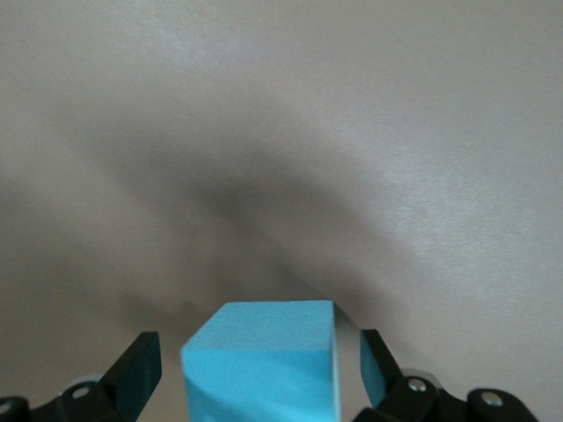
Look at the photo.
How far apart are the jaw tips and the teal-blue block at column 260, row 360? 4.4 cm
